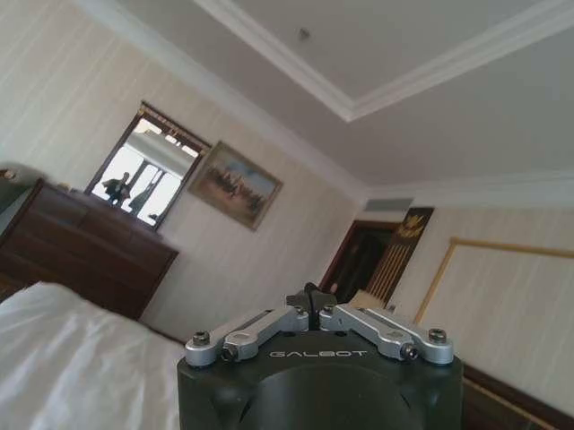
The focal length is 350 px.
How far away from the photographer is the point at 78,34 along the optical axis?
303.4 cm

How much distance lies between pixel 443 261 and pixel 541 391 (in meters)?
1.077

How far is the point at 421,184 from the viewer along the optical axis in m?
3.289

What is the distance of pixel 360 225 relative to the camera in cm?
386.0

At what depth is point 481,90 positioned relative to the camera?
1908 millimetres

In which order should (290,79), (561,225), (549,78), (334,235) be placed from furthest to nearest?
(334,235), (290,79), (561,225), (549,78)

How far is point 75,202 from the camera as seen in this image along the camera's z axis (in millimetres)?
2659

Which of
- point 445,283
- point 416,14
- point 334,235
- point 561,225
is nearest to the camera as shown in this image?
point 416,14

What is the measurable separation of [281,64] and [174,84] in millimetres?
1225

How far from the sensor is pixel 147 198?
10.620 feet

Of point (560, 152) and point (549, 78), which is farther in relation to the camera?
point (560, 152)

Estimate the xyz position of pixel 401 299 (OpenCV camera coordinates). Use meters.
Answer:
(0.875, 0.625, 2.758)

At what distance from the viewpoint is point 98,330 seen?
48.56 inches

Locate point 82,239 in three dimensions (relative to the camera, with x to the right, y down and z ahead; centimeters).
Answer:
(-157.9, 15.1, 268.0)

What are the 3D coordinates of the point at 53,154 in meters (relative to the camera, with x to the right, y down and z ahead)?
(-2.018, -0.560, 2.988)

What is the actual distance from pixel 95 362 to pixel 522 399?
6.043 feet

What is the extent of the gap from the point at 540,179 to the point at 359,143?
56.04 inches

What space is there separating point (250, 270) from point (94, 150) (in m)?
1.831

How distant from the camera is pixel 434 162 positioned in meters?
2.845

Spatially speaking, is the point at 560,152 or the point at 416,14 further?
the point at 560,152

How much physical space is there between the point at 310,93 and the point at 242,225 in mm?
1484

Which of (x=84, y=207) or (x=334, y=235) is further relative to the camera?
(x=334, y=235)

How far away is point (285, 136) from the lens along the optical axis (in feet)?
12.106
